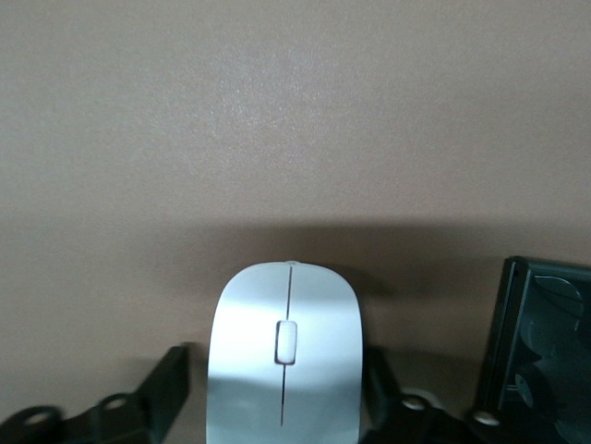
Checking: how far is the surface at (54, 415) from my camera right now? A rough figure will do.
The depth is 10 centimeters.
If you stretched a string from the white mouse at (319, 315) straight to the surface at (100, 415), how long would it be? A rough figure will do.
Straight line: 7 centimeters.
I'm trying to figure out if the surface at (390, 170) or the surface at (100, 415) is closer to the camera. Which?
I'd say the surface at (100, 415).
